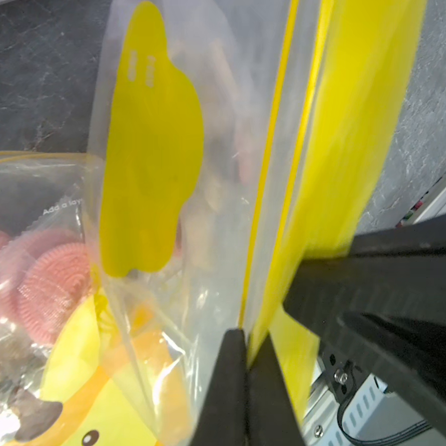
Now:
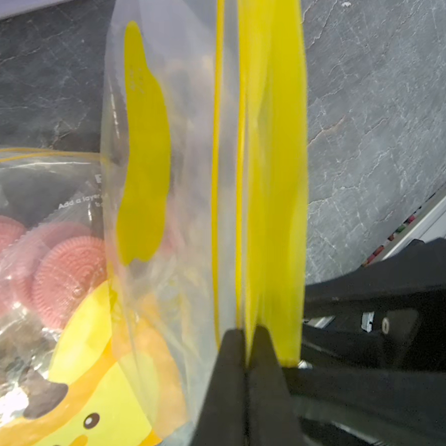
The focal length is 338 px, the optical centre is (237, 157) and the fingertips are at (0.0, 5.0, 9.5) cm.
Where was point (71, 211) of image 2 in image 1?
[57, 217]
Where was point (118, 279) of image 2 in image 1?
[111, 288]
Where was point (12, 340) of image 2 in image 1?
out of view
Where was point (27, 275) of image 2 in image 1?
[12, 288]
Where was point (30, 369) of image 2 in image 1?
[19, 388]
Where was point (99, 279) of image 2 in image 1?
[90, 288]
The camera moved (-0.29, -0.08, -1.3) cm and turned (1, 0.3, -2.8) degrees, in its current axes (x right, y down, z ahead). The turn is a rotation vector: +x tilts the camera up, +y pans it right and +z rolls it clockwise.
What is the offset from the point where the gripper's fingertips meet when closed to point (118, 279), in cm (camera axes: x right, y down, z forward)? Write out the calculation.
Match in image 1: (111, 288)
Lens distortion: small
With the camera's turn undone = (111, 288) rotated by (-1, -0.3, 2.8) degrees = (102, 289)
Disparity in x = 102 - 118 = -16 px
Pixels from centre = 102 - 237 = -135 px
Depth = (focal length * move right - pixels from centre * move ahead) / disparity = (338 * (-0.29) - (-135) * (-1.3)) / (-16) = (-98.02 - 175.5) / (-16) = -273.52 / (-16) = 17.1 cm
Right of the camera: about -6.0 cm
Down from the camera: about 5.8 cm
Offset = (right, down, depth) - fingertips = (-6.0, 5.8, 17.1) - (0.0, 5.0, 9.5) = (-6.0, 0.8, 7.6) cm
If I closed now, would that point be between the fingertips? no
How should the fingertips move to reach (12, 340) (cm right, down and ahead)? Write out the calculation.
Match in image 1: out of view, so can't triangulate
Estimated depth: about 15.9 cm
Right of the camera: about -10.6 cm
Down from the camera: about 8.1 cm
Offset = (right, down, depth) - fingertips = (-10.6, 8.1, 15.9) - (0.0, 5.0, 9.5) = (-10.6, 3.1, 6.4) cm
If I closed now, would that point be between the fingertips? no
